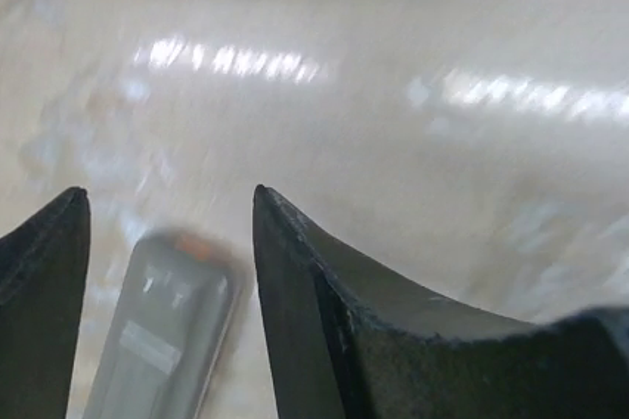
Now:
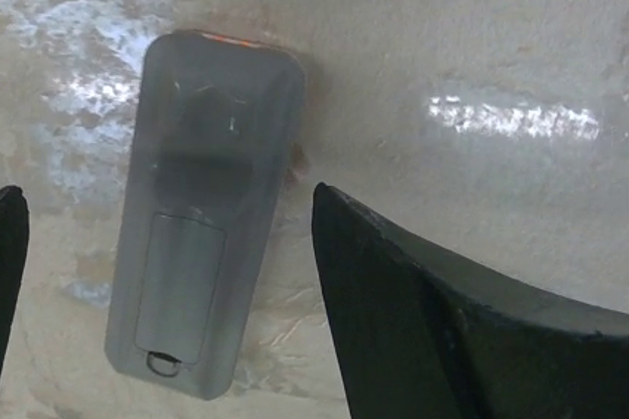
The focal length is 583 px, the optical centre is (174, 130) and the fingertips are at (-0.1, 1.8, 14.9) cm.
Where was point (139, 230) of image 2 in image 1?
[108, 370]
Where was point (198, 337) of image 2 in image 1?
out of view
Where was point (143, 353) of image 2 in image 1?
out of view
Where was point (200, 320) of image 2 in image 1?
out of view
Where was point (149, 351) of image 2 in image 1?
out of view
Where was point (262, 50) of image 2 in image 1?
[207, 260]
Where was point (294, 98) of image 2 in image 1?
[226, 303]
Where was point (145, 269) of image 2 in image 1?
[103, 401]
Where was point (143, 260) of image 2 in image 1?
[103, 393]
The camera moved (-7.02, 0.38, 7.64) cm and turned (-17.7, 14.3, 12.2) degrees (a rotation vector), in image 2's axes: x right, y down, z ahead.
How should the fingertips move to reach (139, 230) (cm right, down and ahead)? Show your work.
Same point in image 1: (108, 370)
Lens distortion: small
Without the rotation = (108, 370) rotated by (17.7, -14.3, -12.2) degrees = (-2, 208)
Parallax in x = -2 - 139 = -141 px
Pixels from centre = -2 - 174 = -176 px
Depth = (focal length * move right - pixels from centre * move ahead) / parallax = (583 * (-7.02) - (-176) * 7.64) / (-141) = (-4092.66 - (-1344.64)) / (-141) = -2748.02 / (-141) = 19.5 cm
Right of the camera = (x - centre x) * depth / focal length = (139 - 174) * 19.5 / 583 = -1.2 cm
Down from the camera = (y - centre y) * depth / focal length = (230 - 130) * 19.5 / 583 = 3.3 cm
From the fingertips = (right, down, depth) - fingertips = (-1.2, 3.3, 19.5) - (-0.1, 1.8, 14.9) = (-1.1, 1.5, 4.6) cm
If I closed now, would that point be between the fingertips? no
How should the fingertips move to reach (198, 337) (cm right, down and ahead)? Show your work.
Same point in image 1: out of view, so can't triangulate
Depth: about 19.7 cm
Right of the camera = (x - centre x) * depth / focal length = (198 - 174) * 19.7 / 583 = 0.8 cm
Down from the camera = (y - centre y) * depth / focal length = (337 - 130) * 19.7 / 583 = 7.0 cm
From the fingertips = (right, down, depth) - fingertips = (0.8, 7.0, 19.7) - (-0.1, 1.8, 14.9) = (0.9, 5.2, 4.8) cm
If I closed now, would that point be between the fingertips? no
